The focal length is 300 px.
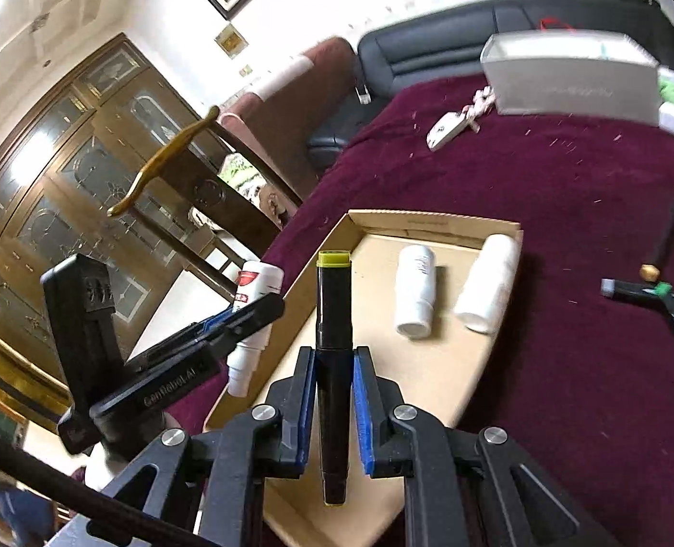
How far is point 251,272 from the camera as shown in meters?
0.192

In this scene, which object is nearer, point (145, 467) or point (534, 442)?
point (145, 467)

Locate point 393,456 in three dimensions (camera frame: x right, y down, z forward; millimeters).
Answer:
(15, 46, 64)

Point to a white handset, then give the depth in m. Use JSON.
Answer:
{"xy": [446, 127], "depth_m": 0.382}

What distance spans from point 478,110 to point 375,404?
18.29 inches

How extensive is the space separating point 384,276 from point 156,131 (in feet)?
10.329

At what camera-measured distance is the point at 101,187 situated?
2.048m

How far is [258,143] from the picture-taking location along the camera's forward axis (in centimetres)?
118.7

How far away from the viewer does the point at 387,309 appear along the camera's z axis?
269 mm

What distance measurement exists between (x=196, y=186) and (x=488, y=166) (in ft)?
2.350

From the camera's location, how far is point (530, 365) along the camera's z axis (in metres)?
0.174

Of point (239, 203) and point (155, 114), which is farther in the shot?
point (155, 114)

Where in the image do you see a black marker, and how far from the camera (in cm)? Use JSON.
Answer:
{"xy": [333, 313], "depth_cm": 11.7}

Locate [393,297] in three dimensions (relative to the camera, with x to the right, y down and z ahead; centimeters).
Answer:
(5.3, 2.2, 27.5)

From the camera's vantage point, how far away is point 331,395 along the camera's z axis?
114 millimetres

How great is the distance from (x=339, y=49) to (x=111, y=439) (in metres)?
1.895

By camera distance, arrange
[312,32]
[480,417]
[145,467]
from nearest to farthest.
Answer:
[145,467], [480,417], [312,32]

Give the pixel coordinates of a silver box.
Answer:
(572,82)

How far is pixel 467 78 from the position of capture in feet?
1.562

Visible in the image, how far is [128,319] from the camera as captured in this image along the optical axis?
237.8 centimetres

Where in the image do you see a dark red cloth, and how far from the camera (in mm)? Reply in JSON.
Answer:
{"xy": [562, 182], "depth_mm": 241}
